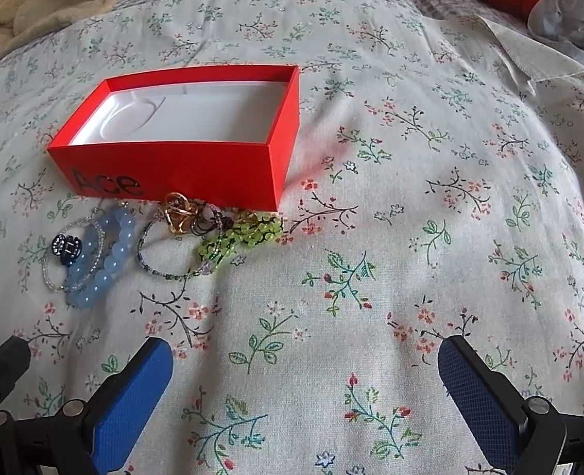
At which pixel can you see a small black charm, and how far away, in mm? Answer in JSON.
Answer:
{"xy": [65, 247], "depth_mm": 191}

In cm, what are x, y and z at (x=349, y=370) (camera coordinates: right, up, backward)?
(3.0, -6.9, -15.4)

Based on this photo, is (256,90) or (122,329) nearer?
(122,329)

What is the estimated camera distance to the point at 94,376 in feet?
0.481

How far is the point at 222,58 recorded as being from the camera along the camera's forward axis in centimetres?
33.6

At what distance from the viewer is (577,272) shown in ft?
0.575

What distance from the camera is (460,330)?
0.165 meters

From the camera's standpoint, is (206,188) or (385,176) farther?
(385,176)

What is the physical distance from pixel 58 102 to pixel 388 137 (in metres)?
0.411

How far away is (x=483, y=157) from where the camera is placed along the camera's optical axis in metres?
0.241

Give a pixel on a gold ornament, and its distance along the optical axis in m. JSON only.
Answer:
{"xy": [179, 213], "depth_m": 0.204}

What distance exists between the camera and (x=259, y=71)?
0.213 metres

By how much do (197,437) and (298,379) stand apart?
2.37 inches

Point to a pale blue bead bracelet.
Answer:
(107, 255)

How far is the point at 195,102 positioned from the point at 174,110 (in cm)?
1.7

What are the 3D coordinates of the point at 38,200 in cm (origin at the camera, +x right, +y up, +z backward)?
(-23.7, 3.6, -22.5)

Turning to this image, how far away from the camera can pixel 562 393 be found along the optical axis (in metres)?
0.129

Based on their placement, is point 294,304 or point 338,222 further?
point 338,222

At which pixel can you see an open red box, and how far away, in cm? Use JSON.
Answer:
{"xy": [182, 158], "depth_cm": 17.5}

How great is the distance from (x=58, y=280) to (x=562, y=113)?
572 millimetres

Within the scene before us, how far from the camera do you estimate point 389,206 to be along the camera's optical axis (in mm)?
217
